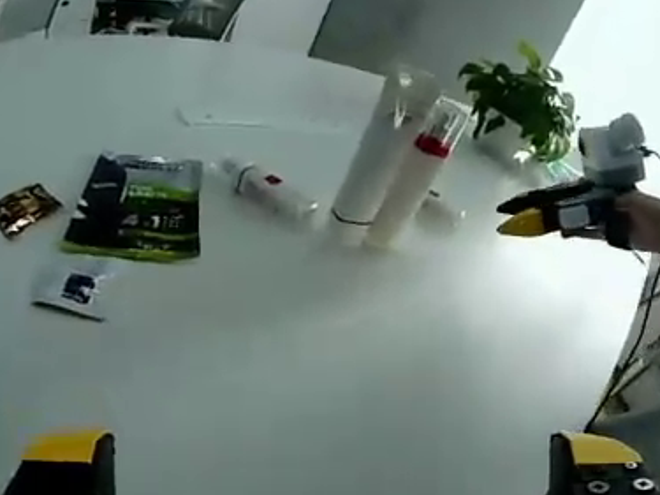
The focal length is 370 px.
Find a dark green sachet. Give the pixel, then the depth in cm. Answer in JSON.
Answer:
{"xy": [141, 206], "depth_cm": 30.3}

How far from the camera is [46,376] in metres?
0.166

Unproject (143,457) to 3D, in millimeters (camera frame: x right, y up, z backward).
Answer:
(-102, -111, -160)

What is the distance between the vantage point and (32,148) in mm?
309

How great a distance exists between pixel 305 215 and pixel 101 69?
0.526 m

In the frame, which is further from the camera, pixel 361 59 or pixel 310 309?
pixel 361 59

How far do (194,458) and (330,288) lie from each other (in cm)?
18.3

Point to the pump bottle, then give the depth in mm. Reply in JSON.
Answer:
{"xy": [410, 185], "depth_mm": 345}

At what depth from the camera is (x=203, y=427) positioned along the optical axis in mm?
188

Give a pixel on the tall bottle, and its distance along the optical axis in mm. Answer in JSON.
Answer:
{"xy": [379, 155], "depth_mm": 309}

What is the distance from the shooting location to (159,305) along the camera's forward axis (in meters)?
0.240

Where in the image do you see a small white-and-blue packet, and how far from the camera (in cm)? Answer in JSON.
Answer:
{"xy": [73, 289], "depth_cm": 21.7}

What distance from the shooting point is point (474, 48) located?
2.386 meters

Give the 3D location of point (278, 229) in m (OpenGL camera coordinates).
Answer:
(-0.049, 0.017, -0.354)

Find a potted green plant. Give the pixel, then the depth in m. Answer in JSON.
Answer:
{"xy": [523, 106], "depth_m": 0.876}

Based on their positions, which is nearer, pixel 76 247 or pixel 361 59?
pixel 76 247

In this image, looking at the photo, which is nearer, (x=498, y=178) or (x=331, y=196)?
(x=331, y=196)

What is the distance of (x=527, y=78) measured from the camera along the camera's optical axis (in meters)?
0.867

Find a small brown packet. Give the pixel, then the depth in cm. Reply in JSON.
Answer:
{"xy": [23, 208], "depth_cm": 24.6}

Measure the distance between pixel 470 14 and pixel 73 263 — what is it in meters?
3.056

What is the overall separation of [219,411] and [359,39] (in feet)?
11.780

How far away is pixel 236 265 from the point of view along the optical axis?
297 millimetres

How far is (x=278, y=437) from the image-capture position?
0.200m
